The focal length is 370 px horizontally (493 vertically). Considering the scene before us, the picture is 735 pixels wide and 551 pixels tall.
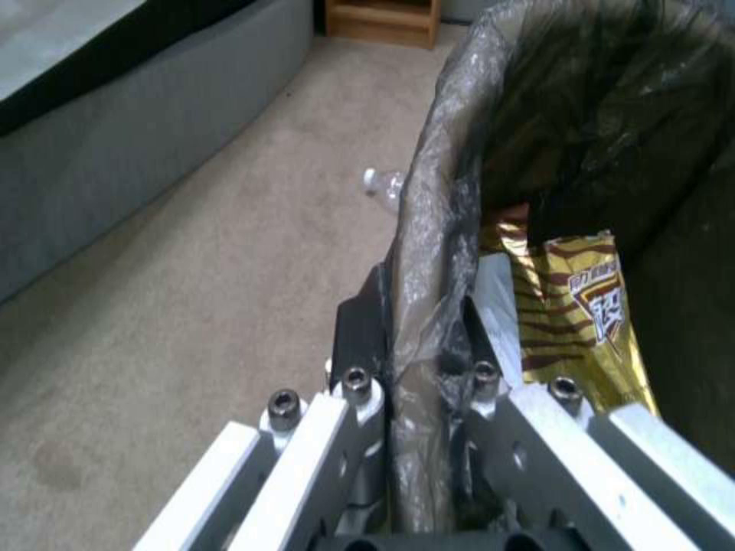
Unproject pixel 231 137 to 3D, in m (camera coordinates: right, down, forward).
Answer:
(-0.325, -0.253, 0.904)

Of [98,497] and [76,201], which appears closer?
[98,497]

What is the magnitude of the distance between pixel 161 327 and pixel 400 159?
22.64 inches

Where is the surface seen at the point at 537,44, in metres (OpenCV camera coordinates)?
(0.070, -0.071, 0.152)

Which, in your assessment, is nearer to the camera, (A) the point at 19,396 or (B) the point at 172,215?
(A) the point at 19,396

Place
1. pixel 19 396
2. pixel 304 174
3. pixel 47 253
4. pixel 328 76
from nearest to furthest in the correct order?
pixel 19 396
pixel 47 253
pixel 304 174
pixel 328 76

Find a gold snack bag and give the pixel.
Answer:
[586,321]

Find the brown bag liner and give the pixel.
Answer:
[429,252]

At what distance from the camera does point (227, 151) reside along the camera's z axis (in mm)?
873

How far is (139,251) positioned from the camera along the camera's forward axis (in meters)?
0.65

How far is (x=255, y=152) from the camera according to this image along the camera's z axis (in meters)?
0.88

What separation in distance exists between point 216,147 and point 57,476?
0.59m

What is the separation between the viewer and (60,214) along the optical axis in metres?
0.58

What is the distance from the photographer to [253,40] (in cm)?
90.6

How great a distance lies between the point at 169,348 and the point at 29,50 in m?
0.31

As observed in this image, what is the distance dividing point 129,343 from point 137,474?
0.16 m

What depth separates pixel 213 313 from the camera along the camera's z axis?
0.58m

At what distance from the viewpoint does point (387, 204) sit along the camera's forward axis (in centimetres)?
74.4

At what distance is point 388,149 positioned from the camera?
92.1 cm
